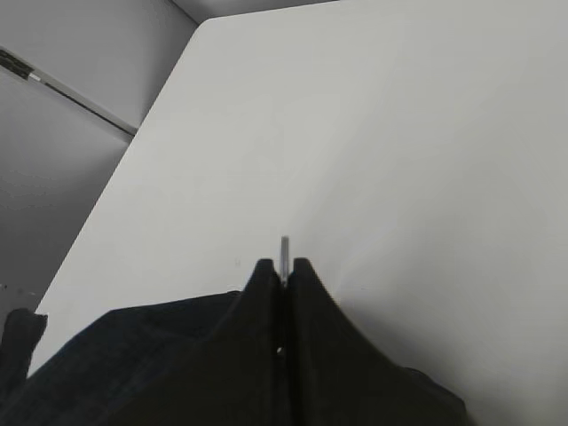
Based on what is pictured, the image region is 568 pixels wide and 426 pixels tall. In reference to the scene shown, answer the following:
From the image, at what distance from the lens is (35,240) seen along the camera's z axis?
0.75 m

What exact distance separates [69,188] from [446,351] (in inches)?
25.44

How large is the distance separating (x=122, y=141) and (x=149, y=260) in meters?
0.27

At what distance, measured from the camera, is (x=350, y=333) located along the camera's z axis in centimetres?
8.2

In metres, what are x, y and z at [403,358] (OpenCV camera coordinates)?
(0.076, 0.104, 0.283)

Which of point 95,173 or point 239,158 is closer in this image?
point 239,158

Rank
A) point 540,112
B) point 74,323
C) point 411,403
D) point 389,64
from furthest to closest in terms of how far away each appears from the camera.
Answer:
point 74,323, point 389,64, point 540,112, point 411,403

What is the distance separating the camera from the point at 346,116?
410mm

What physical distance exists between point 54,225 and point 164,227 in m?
0.33

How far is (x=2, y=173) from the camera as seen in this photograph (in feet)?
2.18

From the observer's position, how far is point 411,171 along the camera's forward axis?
1.106 ft

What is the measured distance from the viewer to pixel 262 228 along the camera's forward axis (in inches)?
16.52

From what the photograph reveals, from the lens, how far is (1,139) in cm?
63.6

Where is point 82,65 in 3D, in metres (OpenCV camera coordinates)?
(-0.300, -0.196, 0.649)

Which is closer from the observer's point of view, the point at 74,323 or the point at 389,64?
the point at 389,64

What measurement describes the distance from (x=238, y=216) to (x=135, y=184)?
251 millimetres

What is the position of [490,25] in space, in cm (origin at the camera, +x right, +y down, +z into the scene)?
(16.1, -13.6, 34.7)

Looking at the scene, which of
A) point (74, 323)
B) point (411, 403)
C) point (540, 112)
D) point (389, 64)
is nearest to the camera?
point (411, 403)

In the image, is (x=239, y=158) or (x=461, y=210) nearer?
(x=461, y=210)

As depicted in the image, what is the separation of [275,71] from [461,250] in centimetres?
32.3

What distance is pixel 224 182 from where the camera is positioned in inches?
19.36

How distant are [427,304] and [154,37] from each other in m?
0.64

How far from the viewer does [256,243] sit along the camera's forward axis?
16.35 inches
